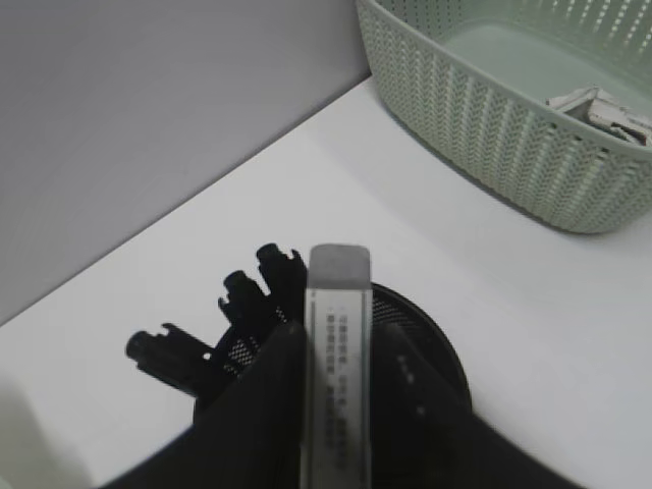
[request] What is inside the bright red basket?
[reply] The basket is pale green rather than red, and it holds what appears to be crumpled paper.
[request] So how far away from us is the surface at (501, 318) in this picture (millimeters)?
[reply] approx. 260mm
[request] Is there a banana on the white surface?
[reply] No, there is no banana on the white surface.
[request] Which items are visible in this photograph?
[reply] The photograph shows a basket, a crumpled paper-like item, a black mesh container, several dark objects with knob-like ends, and a narrow item with a grey end and a printed pale section.
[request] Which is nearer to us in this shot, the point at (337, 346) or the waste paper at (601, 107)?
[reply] the point at (337, 346)
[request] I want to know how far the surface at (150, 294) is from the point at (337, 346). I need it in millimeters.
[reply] approx. 214mm
